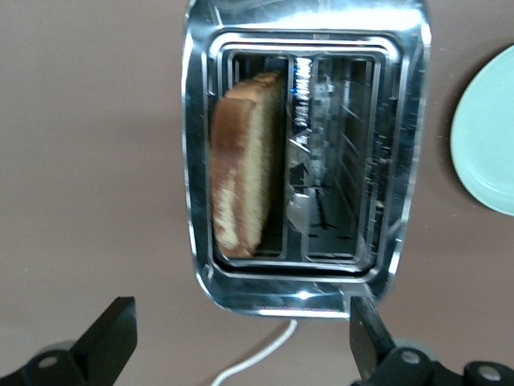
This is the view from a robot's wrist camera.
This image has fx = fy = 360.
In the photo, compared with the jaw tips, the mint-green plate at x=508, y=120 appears higher.
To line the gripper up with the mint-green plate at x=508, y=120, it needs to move 0.274 m right.
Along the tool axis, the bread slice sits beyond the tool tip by 0.036 m.
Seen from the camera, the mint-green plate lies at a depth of 0.392 m.
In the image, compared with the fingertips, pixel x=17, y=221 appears higher.
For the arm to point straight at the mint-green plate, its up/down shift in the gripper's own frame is 0.093 m up.
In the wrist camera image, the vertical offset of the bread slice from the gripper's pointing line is 0.063 m up.
